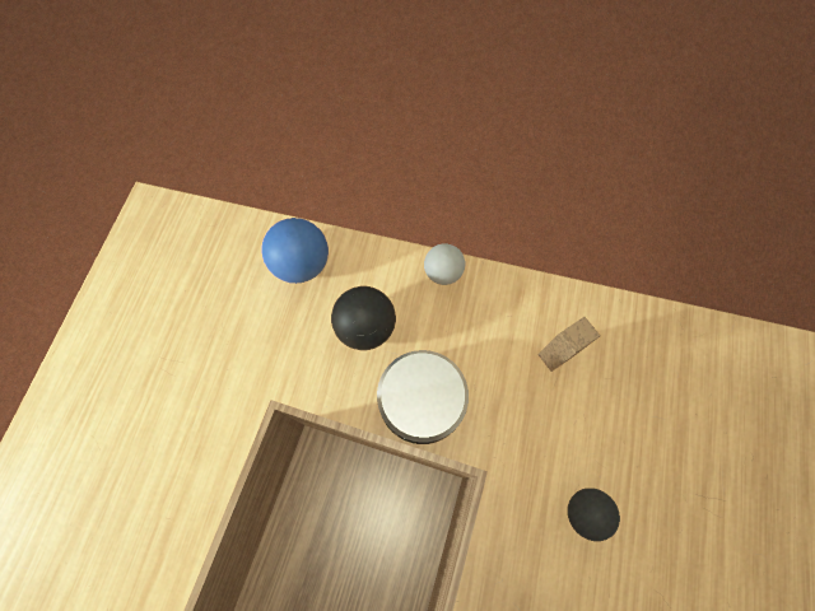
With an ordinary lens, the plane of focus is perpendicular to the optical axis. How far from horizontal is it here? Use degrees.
20 degrees

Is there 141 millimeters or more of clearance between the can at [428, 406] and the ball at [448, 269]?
No

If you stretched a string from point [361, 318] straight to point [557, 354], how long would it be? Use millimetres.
184 millimeters

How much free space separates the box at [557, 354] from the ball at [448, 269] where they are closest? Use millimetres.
109 millimeters

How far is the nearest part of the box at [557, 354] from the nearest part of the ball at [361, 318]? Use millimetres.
146 millimeters

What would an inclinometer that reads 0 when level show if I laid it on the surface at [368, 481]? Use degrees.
0 degrees

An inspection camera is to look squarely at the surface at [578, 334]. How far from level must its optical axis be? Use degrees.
90 degrees

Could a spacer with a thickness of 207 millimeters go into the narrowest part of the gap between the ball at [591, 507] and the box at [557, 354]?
No

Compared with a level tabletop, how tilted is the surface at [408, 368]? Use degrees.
0 degrees

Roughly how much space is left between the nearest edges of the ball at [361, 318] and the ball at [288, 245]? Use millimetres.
37 millimeters

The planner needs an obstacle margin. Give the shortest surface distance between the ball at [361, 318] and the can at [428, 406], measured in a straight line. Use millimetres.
20 millimeters

